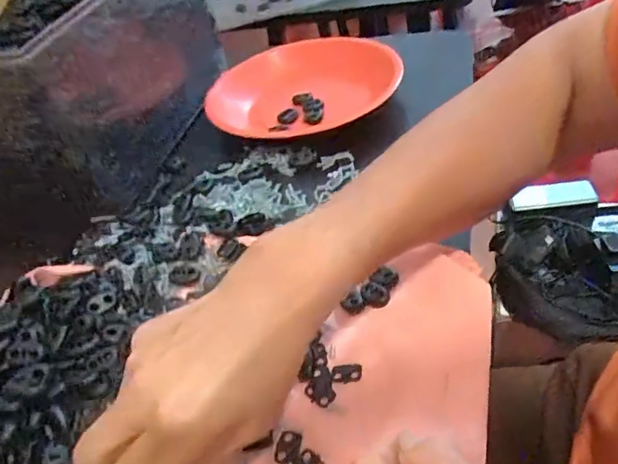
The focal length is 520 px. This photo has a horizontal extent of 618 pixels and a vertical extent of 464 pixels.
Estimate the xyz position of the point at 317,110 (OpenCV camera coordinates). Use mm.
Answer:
(13, -115, 537)

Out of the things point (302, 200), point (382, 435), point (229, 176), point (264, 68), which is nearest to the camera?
point (382, 435)

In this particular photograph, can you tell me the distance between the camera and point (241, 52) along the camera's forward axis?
72.8 cm

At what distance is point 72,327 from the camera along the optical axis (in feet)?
1.155

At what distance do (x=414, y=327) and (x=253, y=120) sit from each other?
0.317 metres

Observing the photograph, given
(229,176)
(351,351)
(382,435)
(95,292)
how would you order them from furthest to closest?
(229,176) > (95,292) > (351,351) > (382,435)

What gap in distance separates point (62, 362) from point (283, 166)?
24.0 cm

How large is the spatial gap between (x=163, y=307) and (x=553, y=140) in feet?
0.895

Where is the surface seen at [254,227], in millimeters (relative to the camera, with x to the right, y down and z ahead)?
(-39, -1, 409)

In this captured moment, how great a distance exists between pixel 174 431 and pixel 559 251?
0.592 m

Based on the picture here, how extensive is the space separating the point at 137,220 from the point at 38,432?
0.200 meters

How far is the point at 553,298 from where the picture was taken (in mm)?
631

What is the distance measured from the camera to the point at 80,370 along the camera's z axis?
1.075ft

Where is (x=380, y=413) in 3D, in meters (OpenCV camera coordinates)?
(0.040, 0.100, 0.272)

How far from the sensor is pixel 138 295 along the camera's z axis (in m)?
0.374

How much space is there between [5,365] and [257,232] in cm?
18.0

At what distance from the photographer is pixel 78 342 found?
0.344m

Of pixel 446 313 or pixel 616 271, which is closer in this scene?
pixel 446 313

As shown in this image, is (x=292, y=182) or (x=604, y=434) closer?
(x=604, y=434)

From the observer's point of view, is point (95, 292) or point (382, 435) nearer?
point (382, 435)

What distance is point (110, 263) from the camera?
0.413 metres

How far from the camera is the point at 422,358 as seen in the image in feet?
0.961

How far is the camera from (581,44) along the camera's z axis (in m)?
0.291
